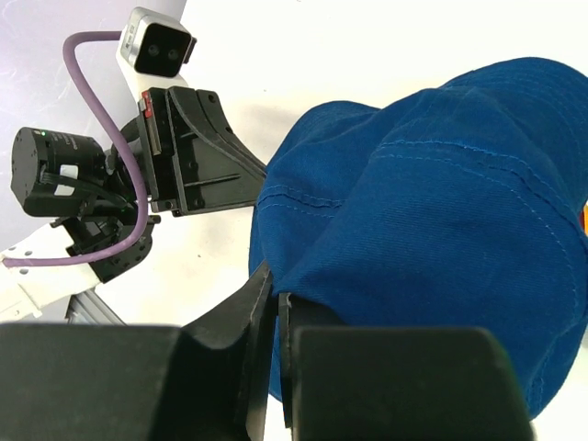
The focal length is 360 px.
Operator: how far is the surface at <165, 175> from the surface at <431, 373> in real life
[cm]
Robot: 28.6
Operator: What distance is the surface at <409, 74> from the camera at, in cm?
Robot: 43.8
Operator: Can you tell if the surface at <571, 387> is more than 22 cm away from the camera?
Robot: Yes
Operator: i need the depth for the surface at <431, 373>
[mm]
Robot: 33
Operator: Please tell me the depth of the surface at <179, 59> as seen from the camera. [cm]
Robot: 30.0
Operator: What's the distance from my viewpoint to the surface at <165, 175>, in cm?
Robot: 28.8
